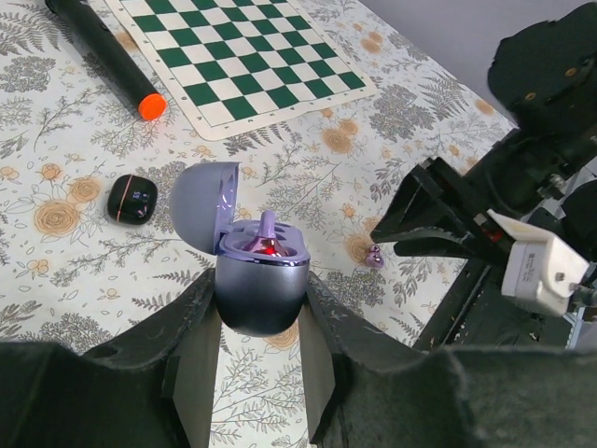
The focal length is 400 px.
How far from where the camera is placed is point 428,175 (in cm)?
35.8

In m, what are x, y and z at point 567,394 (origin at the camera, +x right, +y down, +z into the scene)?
(0.021, 0.014, 0.033)

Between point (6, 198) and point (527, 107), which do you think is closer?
point (527, 107)

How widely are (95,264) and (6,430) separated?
36.3 cm

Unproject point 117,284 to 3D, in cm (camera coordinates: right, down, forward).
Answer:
(-16.6, 5.5, 35.2)

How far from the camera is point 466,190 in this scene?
1.077 feet

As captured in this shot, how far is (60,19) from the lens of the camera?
0.498 metres

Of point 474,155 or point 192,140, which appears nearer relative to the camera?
point 192,140

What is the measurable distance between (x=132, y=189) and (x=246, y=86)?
0.256m

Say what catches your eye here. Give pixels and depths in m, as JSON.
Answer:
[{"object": "open lilac case", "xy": [257, 278], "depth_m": 0.107}]

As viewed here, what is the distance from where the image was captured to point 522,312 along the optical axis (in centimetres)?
51.8

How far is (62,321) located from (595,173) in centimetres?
89.2

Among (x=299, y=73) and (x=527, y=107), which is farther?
(x=299, y=73)

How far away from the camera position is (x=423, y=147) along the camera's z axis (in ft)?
2.086

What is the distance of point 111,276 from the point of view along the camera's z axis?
0.354m

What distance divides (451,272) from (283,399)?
0.914 feet

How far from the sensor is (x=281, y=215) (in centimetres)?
46.4

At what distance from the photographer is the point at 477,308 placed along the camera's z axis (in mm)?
498
